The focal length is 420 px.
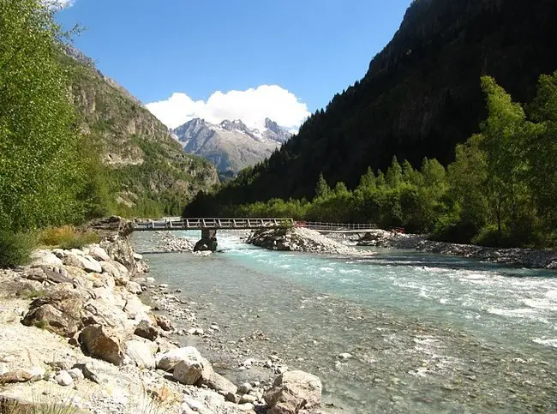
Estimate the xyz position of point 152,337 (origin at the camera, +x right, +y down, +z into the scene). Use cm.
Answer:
(-343, 355, 1147)

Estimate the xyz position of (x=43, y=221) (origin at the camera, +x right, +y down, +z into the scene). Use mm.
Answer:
(-12087, 749, 21594)

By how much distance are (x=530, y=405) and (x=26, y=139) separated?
1578 centimetres

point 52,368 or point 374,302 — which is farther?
point 374,302

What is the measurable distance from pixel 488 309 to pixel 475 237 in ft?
106

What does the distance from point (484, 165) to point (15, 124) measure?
4240cm

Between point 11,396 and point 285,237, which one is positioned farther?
point 285,237

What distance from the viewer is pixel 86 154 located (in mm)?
42188

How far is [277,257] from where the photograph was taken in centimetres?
4197

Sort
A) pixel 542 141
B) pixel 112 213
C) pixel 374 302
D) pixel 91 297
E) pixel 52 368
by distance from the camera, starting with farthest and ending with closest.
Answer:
pixel 112 213 > pixel 542 141 > pixel 374 302 > pixel 91 297 > pixel 52 368

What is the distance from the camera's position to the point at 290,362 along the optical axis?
10836mm

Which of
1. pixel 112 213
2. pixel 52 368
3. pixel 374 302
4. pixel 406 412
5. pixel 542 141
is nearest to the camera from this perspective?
pixel 52 368

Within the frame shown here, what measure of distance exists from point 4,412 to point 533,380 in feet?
33.2

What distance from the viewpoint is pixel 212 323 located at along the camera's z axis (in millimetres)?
14984

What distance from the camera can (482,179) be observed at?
145 ft

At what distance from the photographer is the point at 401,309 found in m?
16.7

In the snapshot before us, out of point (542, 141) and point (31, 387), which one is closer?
point (31, 387)

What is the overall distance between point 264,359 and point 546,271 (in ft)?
78.1

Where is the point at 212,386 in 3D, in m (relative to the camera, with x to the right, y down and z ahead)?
(-1.30, 3.56, 8.36)

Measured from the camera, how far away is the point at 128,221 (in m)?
41.6

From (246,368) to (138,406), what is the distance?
16.0 feet

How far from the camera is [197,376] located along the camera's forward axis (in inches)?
328

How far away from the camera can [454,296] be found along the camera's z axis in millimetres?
19219
